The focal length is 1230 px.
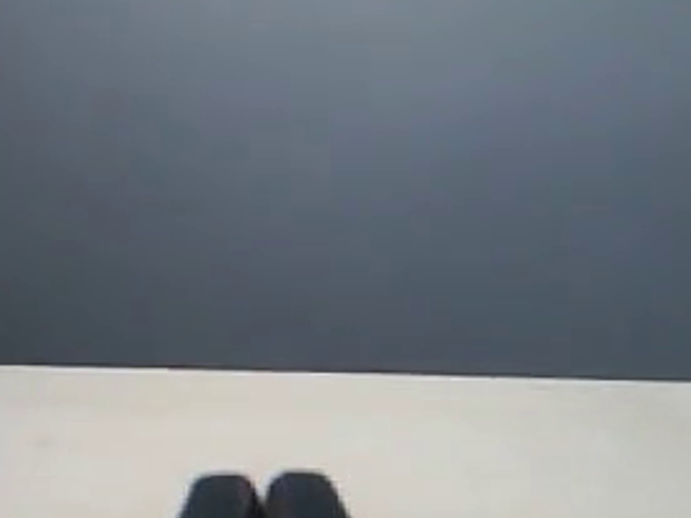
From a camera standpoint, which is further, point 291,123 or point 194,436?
point 291,123

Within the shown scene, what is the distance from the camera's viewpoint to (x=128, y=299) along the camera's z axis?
108.1cm

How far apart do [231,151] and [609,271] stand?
337 mm

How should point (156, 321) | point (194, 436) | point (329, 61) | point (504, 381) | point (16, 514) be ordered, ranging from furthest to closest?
point (156, 321), point (329, 61), point (504, 381), point (194, 436), point (16, 514)

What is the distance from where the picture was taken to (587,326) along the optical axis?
109.0 cm

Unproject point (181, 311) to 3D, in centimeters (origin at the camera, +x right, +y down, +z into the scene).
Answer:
(-14.6, 4.7, 108.5)

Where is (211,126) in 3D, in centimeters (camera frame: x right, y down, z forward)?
(-11.1, -11.0, 101.5)

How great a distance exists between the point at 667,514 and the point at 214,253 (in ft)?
1.781

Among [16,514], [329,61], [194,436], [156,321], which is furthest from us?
[156,321]

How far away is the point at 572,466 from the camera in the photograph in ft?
2.124

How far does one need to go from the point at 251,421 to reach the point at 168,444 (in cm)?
5.1

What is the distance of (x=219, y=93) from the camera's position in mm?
1004

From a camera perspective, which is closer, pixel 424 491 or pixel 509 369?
pixel 424 491

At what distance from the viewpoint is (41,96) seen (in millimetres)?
1003

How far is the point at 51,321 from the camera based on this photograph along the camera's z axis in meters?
1.090

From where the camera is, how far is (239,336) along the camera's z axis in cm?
109.5

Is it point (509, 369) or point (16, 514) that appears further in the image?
point (509, 369)

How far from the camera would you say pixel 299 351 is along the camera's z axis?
43.32 inches

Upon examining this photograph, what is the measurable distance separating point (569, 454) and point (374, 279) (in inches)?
16.94

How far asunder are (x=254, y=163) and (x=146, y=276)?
143 mm

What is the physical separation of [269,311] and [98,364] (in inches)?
6.53

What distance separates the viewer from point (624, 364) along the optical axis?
1.104 meters

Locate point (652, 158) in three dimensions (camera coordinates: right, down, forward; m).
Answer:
(0.249, -0.082, 1.031)
